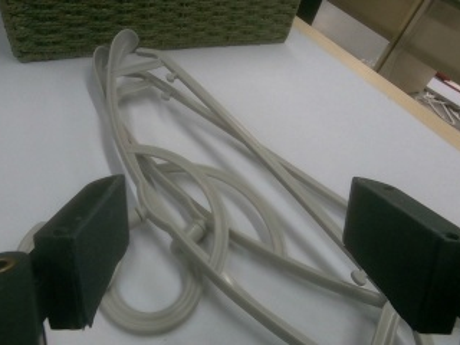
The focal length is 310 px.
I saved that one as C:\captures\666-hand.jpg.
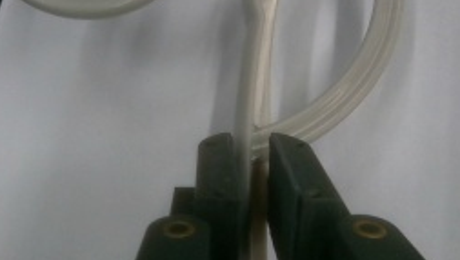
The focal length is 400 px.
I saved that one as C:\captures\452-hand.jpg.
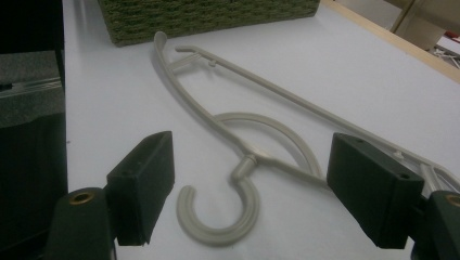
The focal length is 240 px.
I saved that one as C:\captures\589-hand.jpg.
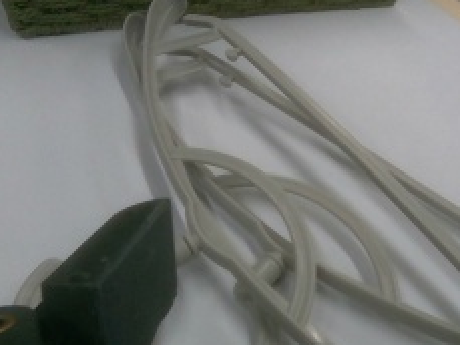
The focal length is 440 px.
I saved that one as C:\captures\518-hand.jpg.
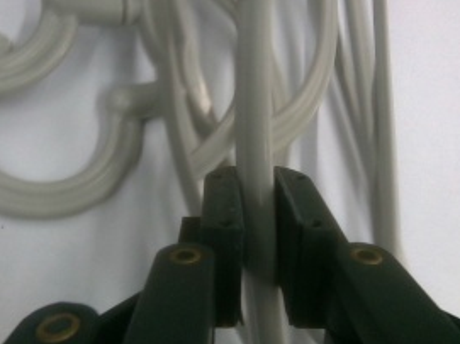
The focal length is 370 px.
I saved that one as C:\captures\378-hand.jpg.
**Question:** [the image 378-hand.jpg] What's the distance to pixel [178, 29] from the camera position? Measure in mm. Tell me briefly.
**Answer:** Around 144 millimeters.

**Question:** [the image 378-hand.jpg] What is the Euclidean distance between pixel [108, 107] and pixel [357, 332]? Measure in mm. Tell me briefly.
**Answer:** Best guess: 110 millimeters.

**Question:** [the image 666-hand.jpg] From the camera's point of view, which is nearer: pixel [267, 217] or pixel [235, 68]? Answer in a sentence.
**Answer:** I'd say pixel [267, 217].

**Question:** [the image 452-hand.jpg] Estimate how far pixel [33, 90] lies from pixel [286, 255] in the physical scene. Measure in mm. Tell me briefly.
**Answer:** About 116 millimeters, straight-line.

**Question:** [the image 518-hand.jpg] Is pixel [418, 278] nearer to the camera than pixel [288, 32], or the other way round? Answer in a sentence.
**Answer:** I'd say pixel [418, 278].

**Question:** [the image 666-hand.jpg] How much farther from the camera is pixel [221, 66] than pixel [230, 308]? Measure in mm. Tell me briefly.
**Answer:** 206 millimeters behind.

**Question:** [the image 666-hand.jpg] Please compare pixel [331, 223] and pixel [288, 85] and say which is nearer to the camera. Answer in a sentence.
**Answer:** It's pixel [331, 223].

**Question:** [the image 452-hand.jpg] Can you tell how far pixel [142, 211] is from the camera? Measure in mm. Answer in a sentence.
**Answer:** Pixel [142, 211] sits about 132 millimeters away.

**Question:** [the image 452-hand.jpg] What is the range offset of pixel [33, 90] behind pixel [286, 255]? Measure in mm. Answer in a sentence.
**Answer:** Pixel [33, 90] sits 67 millimeters further back.

